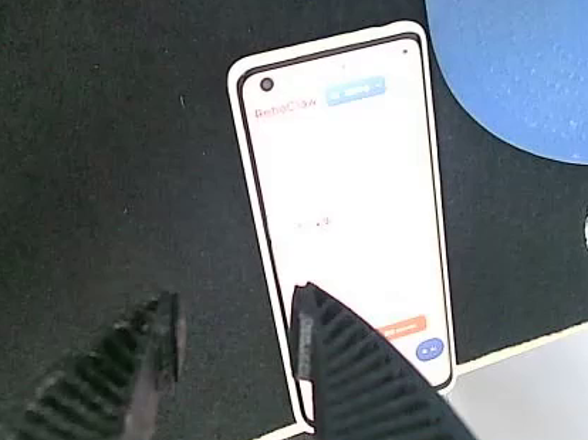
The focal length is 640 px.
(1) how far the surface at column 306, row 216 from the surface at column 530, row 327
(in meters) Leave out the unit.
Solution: 0.124
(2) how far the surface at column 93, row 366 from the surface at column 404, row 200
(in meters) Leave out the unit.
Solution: 0.180
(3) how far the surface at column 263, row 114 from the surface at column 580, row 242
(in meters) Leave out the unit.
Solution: 0.156
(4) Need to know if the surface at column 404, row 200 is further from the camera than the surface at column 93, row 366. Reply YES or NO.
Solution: YES
